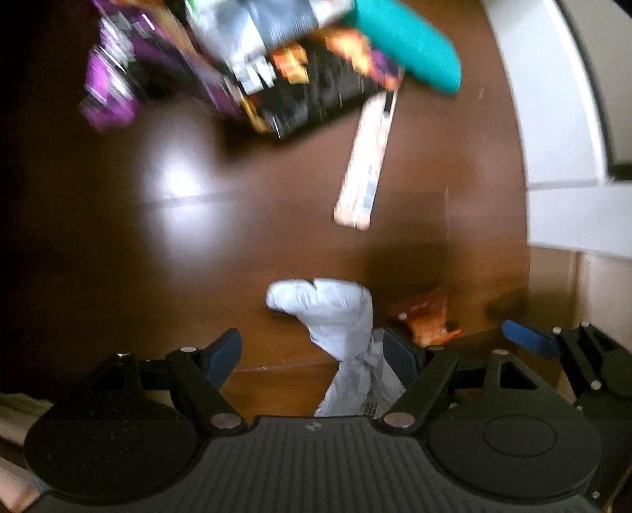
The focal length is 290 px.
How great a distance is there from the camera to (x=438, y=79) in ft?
0.714

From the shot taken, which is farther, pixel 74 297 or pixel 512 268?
pixel 512 268

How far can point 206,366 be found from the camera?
0.308 ft

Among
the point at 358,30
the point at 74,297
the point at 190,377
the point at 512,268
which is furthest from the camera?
the point at 512,268

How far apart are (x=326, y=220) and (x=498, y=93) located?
10.34 inches

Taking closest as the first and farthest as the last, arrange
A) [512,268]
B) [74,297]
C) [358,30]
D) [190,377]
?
1. [190,377]
2. [358,30]
3. [74,297]
4. [512,268]

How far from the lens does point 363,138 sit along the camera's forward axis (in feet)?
0.783

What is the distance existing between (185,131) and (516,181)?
0.355 metres

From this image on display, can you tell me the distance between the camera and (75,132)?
202mm

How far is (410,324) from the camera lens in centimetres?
27.3

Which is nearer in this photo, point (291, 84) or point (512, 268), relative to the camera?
point (291, 84)

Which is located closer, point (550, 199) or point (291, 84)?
point (291, 84)

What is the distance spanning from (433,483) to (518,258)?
34.6 cm

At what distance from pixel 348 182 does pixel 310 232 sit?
5.4cm

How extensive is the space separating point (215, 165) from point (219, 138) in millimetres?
24

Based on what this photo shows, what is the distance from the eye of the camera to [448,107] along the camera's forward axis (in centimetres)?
24.9

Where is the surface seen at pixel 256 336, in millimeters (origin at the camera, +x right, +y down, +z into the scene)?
(-50, 70, 263)

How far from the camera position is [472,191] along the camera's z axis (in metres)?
0.270

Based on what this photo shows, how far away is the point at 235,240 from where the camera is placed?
247 millimetres

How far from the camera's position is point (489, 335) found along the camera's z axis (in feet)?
1.004

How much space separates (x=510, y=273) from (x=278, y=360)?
0.281 meters

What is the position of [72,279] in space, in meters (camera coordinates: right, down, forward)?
(-0.237, 0.020, 0.225)

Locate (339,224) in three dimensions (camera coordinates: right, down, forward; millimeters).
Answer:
(25, -31, 255)
